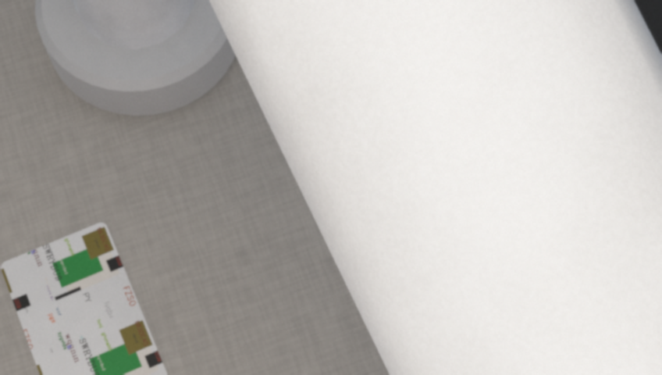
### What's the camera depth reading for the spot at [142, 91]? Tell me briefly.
About 0.587 m.

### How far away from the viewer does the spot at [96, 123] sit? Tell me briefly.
It's about 0.614 m away.

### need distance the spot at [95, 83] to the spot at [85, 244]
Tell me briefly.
Close to 0.078 m.

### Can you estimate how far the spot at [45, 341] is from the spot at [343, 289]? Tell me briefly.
My estimate is 0.142 m.

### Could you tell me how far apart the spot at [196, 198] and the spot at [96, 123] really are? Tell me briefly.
That's roughly 0.066 m.

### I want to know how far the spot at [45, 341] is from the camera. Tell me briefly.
It's roughly 0.570 m from the lens.

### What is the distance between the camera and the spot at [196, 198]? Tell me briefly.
The depth is 0.599 m.

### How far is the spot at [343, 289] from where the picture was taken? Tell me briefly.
It's roughly 0.581 m from the lens.

